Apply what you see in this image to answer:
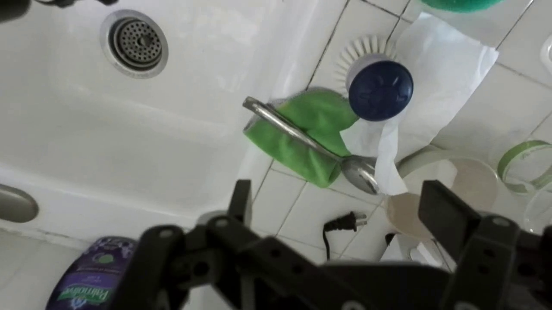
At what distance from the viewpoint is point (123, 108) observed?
591 mm

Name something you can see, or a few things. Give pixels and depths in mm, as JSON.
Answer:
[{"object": "dark blue knob", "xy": [381, 91], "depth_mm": 279}, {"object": "beige bowl", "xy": [474, 181], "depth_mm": 381}, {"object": "metal spoon", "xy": [297, 134], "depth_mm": 370}, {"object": "black power plug", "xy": [343, 222], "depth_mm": 459}, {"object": "white sink", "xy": [189, 129], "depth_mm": 602}, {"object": "white paper towel", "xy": [440, 77], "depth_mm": 321}]

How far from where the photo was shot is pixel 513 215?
463mm

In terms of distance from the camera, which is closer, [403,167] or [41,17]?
[403,167]

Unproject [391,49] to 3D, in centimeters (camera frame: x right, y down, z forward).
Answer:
(11.8, -11.0, 32.7)

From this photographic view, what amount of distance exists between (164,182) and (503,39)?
483 mm

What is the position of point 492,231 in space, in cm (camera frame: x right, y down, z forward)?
(7.4, 2.6, 10.9)

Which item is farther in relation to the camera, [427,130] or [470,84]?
[427,130]

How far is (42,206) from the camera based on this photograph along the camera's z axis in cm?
46.3

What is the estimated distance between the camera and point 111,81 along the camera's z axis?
564 millimetres

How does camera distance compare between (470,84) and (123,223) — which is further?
(123,223)

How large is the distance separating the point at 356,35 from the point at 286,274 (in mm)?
301

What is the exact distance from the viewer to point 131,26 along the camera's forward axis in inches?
20.39

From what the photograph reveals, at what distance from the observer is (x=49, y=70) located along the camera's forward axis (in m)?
0.525

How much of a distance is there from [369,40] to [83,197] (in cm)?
43.8

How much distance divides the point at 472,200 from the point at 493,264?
0.362 metres

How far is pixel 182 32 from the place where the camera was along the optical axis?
0.516 m

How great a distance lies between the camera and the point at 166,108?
589 millimetres
